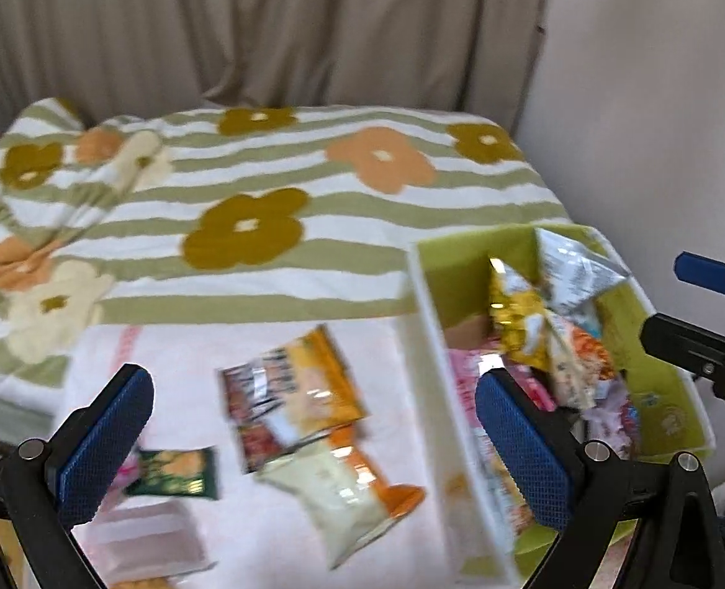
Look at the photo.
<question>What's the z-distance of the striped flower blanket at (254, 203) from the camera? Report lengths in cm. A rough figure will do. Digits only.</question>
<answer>85</answer>
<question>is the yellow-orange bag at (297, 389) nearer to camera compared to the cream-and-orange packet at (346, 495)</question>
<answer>No</answer>
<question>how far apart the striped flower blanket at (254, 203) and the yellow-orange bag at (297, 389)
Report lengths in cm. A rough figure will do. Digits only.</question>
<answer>63</answer>
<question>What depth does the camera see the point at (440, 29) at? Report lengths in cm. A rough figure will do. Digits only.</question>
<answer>103</answer>
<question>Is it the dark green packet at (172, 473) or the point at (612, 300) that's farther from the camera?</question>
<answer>point at (612, 300)</answer>
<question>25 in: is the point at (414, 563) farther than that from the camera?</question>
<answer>No</answer>
